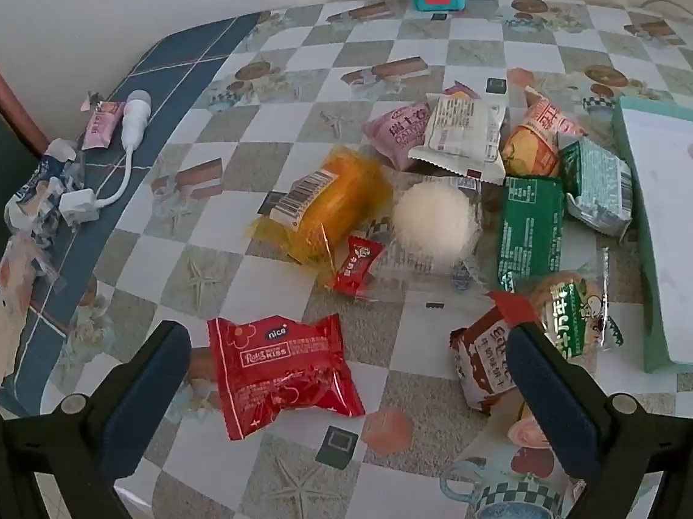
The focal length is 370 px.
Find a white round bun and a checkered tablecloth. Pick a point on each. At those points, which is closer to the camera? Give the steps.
White round bun: at (436, 223), depth ≈ 22.3 cm
Checkered tablecloth: at (287, 56), depth ≈ 45.9 cm
Comparison: 22.3 < 45.9
Closer to the camera: white round bun
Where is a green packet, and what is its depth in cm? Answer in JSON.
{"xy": [530, 232], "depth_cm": 21.3}
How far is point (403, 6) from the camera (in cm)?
47.5
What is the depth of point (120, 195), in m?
0.386
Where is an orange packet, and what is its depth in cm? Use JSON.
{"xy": [330, 205], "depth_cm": 24.8}
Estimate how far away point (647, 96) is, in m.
0.281
